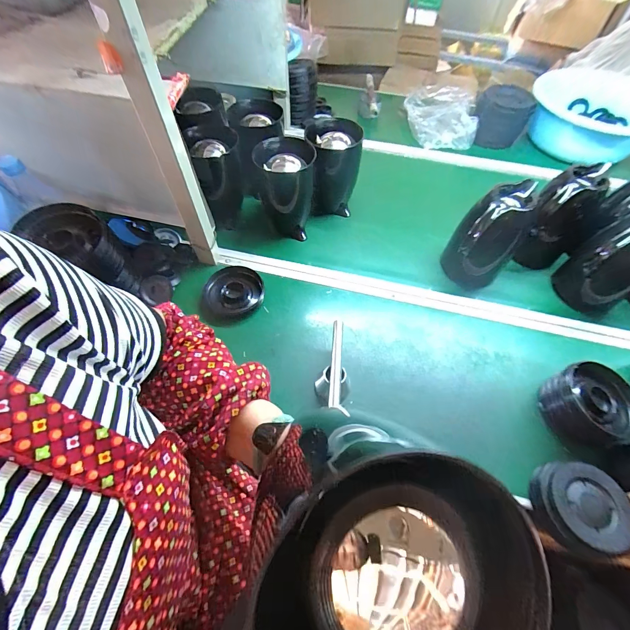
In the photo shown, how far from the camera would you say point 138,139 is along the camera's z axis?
1.702 ft

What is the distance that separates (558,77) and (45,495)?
5.047 ft

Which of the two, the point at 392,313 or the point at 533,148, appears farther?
the point at 533,148

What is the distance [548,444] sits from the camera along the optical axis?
54.0 cm

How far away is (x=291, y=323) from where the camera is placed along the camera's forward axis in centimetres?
65.5

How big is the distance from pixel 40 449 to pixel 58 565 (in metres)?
0.069

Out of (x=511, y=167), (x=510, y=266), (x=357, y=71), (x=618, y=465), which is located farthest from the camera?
(x=357, y=71)

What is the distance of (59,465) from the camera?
0.191 meters

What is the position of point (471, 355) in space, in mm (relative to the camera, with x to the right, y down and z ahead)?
(305, 79, 627)

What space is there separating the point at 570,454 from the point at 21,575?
69.7 cm

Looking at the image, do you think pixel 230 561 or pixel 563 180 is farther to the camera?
pixel 563 180

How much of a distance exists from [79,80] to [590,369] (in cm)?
93.3

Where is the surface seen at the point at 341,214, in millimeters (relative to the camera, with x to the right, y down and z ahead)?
(68, -257, 821)

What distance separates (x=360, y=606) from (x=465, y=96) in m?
1.329

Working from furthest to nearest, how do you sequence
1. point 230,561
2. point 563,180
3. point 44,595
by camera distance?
point 563,180 > point 230,561 > point 44,595

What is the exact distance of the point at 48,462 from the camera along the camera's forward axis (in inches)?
7.35

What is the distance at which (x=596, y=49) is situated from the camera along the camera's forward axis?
1430mm

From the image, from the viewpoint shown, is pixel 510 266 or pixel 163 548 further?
pixel 510 266

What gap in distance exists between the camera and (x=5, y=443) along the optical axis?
17.2 cm

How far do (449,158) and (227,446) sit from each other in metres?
1.033

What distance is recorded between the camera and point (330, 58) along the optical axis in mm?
1535

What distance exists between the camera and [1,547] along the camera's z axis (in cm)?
16.9

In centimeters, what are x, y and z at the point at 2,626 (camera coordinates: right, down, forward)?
(-16.1, 16.1, 16.6)
